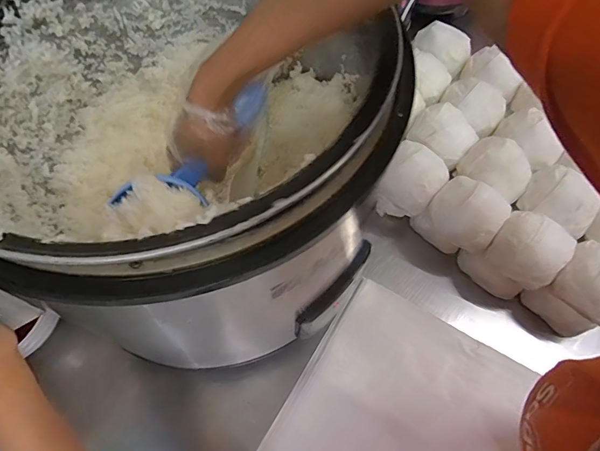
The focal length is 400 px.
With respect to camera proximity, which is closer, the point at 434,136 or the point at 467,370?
the point at 467,370

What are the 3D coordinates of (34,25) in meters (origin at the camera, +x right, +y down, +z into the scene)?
(-0.243, -0.182, 0.364)

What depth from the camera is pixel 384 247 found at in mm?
549

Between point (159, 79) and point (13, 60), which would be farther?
point (159, 79)

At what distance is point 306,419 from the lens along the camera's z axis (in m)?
0.440

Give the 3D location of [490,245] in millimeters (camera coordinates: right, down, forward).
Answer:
(227, 24, 475)

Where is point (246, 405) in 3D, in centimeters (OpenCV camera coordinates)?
(-6.2, 20.9, 46.2)

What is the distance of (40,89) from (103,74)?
0.253 ft

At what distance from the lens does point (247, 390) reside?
0.469 meters

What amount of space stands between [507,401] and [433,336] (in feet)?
0.339

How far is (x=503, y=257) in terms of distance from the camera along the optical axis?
472mm

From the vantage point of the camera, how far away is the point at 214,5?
43.1cm

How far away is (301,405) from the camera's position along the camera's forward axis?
1.463 feet

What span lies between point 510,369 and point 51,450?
18.39 inches

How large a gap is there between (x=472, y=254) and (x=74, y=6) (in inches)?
20.11

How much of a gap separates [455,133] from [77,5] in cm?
45.3

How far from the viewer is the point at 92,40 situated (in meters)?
0.418

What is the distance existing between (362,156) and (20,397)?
252 mm

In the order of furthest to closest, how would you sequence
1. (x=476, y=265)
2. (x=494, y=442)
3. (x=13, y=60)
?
1. (x=476, y=265)
2. (x=494, y=442)
3. (x=13, y=60)

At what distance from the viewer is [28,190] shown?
387mm

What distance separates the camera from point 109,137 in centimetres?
47.0

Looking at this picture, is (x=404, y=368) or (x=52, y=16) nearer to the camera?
(x=52, y=16)

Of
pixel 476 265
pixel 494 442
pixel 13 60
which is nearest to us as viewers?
pixel 13 60
